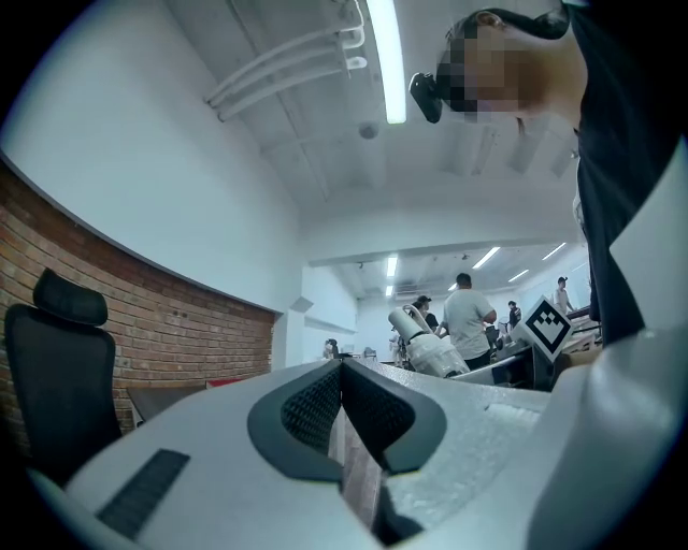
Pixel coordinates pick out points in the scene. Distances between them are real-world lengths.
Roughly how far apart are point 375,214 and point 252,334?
2.21 metres

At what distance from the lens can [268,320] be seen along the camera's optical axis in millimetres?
1776

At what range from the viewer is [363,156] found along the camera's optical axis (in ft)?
6.48

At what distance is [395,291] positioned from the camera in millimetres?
5793

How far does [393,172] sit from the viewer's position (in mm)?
2272

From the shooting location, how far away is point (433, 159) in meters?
2.00

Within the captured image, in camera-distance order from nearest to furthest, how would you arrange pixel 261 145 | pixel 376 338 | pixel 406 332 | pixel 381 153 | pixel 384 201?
pixel 406 332 → pixel 261 145 → pixel 381 153 → pixel 384 201 → pixel 376 338

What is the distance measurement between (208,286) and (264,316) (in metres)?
0.87

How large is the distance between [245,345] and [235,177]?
1.62 m

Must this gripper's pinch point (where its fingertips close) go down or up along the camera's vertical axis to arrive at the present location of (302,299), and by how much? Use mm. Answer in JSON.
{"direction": "down", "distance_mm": 248}

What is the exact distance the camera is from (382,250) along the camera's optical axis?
204.5 cm

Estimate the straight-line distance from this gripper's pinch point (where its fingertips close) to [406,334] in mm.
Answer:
155

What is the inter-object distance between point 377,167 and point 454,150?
1231 mm

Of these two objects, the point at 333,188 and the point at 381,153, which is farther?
the point at 333,188

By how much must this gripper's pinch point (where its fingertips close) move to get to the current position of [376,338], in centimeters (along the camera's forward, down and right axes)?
(541.3, 223.9, 118.7)

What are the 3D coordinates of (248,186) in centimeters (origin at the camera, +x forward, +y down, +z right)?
(140.9, -91.8, -97.4)

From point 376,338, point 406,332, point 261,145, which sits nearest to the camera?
point 406,332

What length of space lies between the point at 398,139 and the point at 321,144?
3.373 feet

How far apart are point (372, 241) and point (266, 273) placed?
4.531 ft

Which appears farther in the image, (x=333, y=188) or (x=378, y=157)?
(x=333, y=188)

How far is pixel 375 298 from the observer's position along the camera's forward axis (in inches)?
241.02

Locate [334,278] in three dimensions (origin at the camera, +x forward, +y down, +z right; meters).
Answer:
(4.356, 0.096, -0.233)

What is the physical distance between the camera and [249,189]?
1.43 metres

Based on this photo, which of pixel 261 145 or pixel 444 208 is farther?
pixel 444 208

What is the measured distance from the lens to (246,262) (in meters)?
1.37

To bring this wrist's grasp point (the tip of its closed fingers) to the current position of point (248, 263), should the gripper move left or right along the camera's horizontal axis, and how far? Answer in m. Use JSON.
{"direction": "left", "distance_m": 0.895}

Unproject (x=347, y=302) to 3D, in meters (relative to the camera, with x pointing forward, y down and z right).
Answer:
(5.183, 0.883, 0.139)
